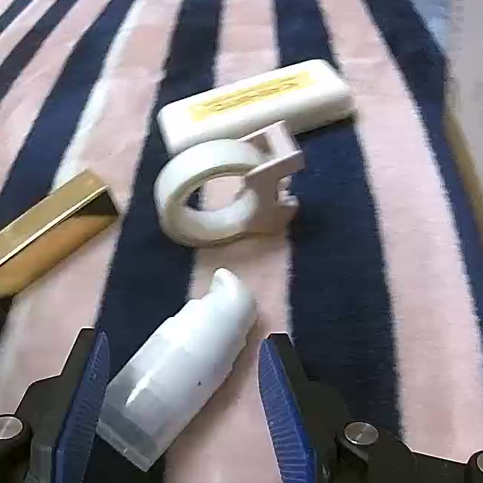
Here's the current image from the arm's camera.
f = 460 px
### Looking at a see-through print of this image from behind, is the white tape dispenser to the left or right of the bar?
Left.

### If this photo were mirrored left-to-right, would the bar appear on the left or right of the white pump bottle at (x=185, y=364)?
Right.

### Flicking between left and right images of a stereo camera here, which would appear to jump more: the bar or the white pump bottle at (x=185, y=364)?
The white pump bottle.

